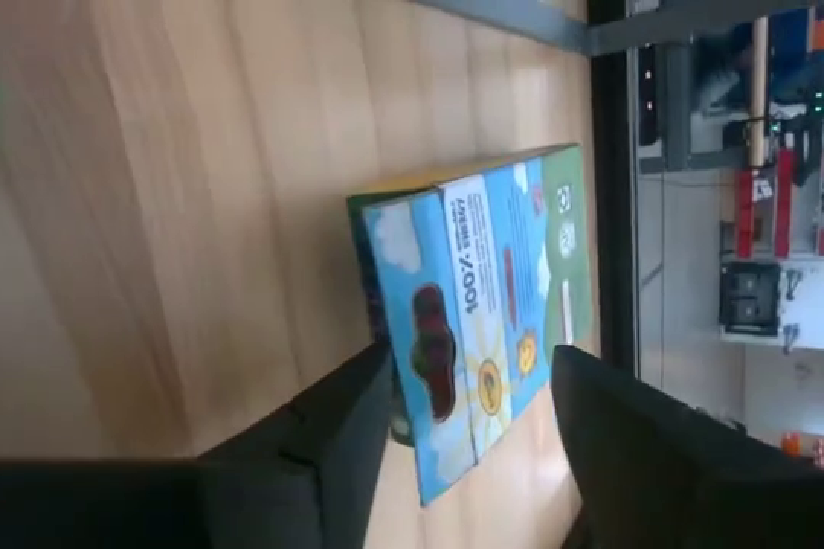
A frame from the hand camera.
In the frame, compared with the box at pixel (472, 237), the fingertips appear lower.
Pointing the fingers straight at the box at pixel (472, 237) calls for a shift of 0.1 inches left and 1.0 inches up.
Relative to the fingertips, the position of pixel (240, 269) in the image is higher.
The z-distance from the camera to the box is 4.4 inches.
